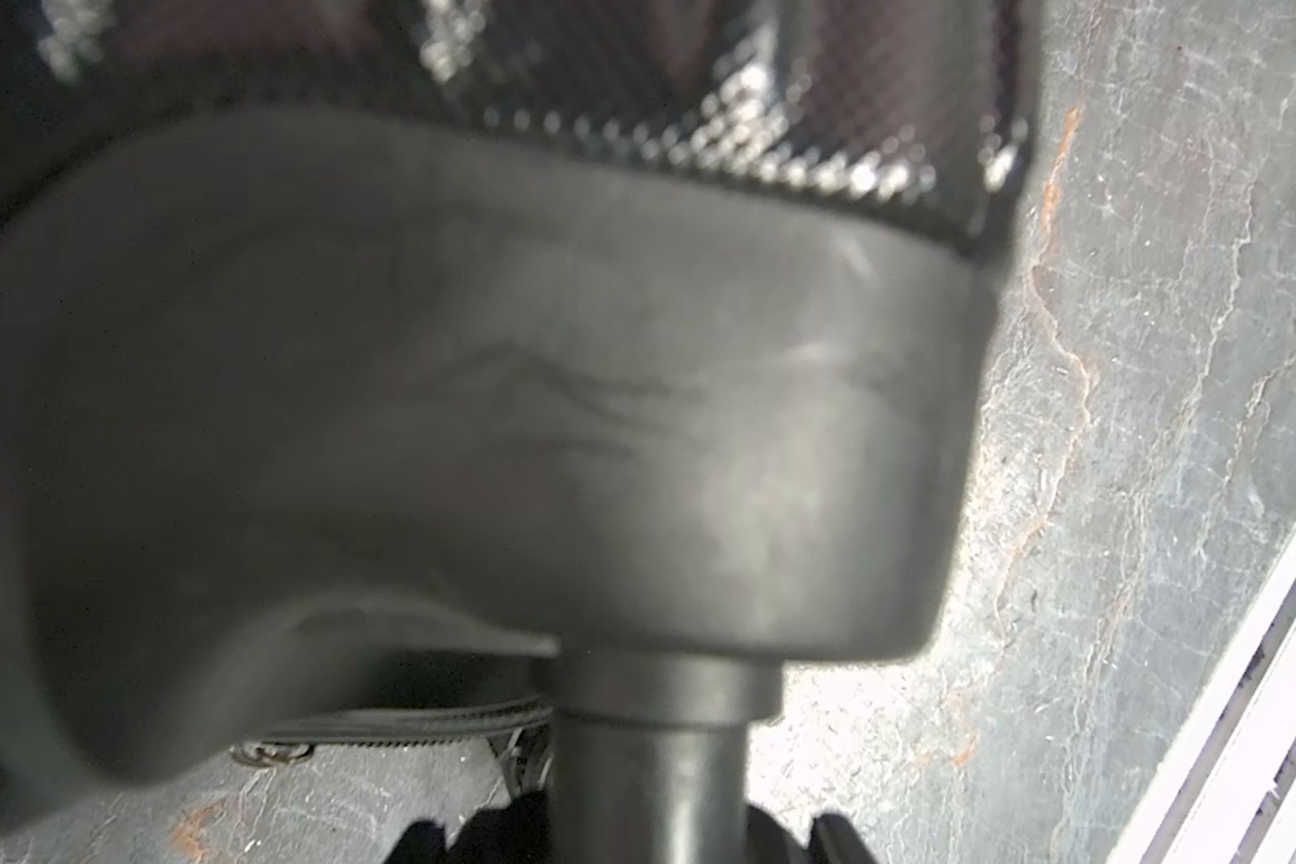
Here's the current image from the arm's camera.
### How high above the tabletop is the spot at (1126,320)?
0.0 centimeters.

